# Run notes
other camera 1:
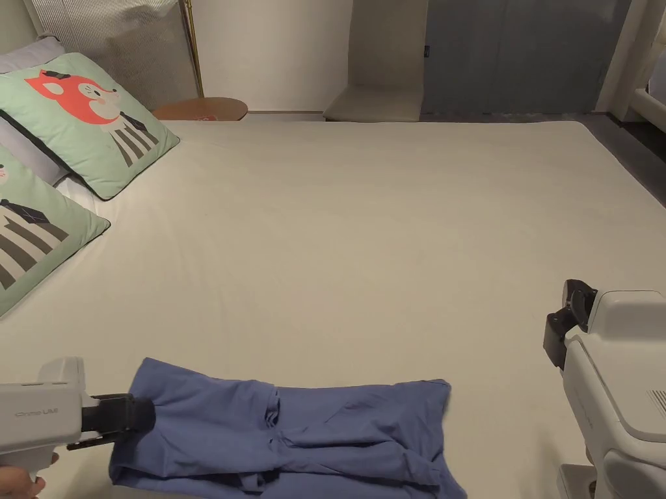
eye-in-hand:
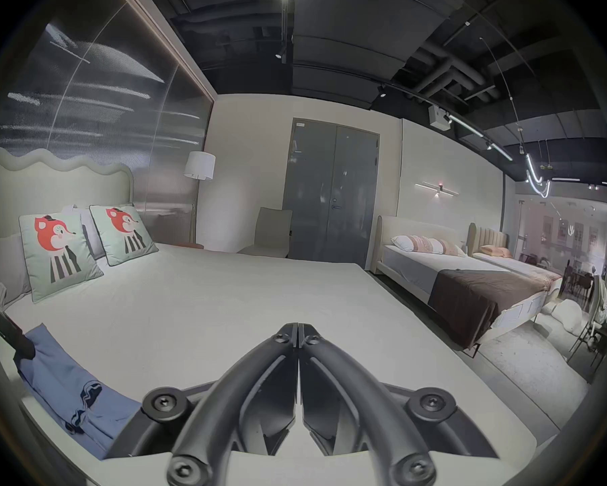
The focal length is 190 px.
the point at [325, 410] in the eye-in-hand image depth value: 0.06 metres.
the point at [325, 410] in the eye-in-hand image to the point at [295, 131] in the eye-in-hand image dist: 3.14 metres.
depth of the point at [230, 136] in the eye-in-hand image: 2.56 metres.
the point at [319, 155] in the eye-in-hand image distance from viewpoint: 2.73 metres.
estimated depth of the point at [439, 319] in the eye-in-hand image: 1.49 metres.
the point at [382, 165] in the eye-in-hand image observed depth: 2.83 metres.
